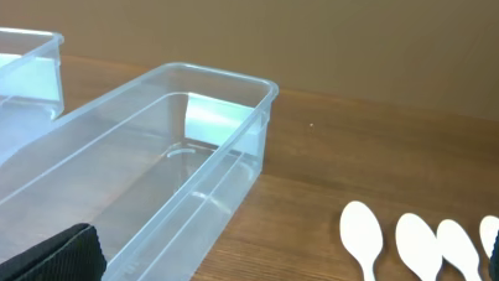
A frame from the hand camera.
Where does the white plastic utensil @ <461, 254> sit laterally compared with the fingertips? Answer: 14.0 cm right
How far should I advance the hand so its fingertips are level with the white spoon @ <362, 232>? Answer: 20.6 cm
Determine the left-right offset of the white spoon @ <362, 232> from the fingertips. Answer: 5.8 cm right
